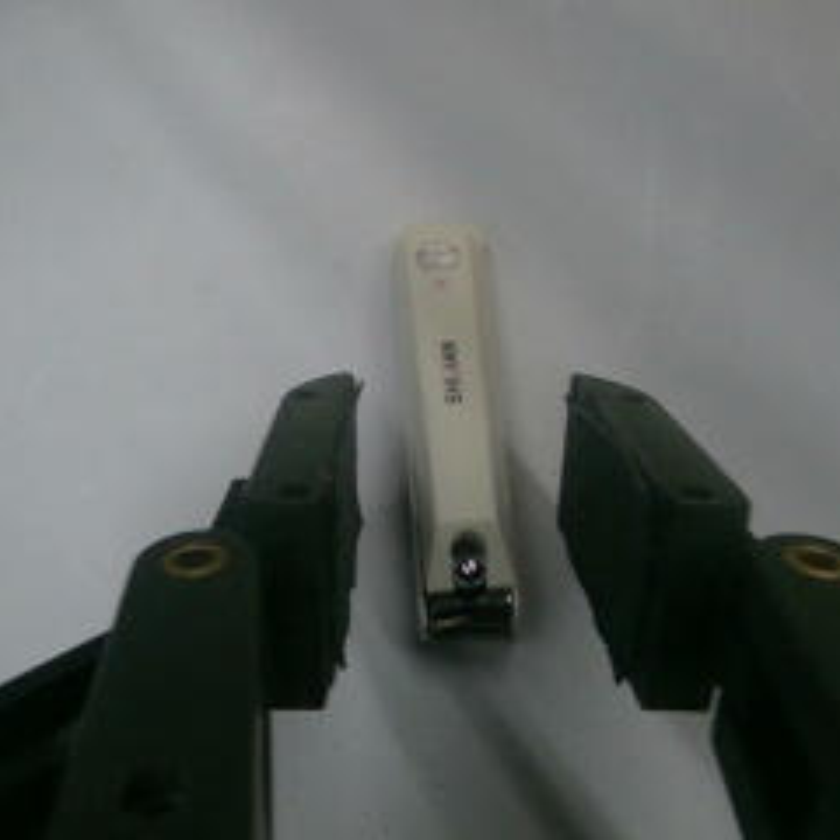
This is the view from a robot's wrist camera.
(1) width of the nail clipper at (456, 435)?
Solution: About 1.4 cm.
